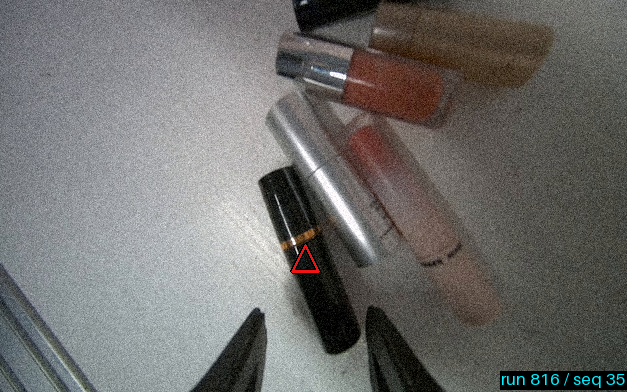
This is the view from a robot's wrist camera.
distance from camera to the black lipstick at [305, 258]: 98mm
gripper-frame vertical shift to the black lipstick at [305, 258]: 20mm up
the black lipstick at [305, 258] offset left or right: 4mm left
